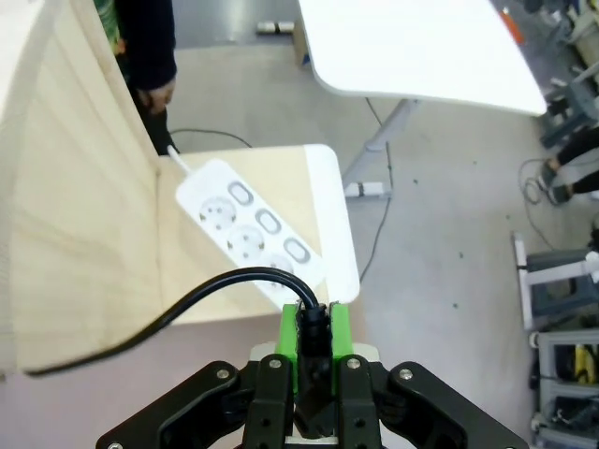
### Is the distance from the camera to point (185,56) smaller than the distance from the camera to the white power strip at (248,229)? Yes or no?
No

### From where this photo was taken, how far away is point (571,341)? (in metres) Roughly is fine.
Approx. 1.17 metres

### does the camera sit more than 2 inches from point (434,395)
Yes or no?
Yes

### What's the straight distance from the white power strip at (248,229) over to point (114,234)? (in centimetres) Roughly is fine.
Approx. 15 centimetres

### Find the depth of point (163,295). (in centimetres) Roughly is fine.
Approx. 35 centimetres

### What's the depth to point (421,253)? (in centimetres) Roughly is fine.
Approx. 148 centimetres

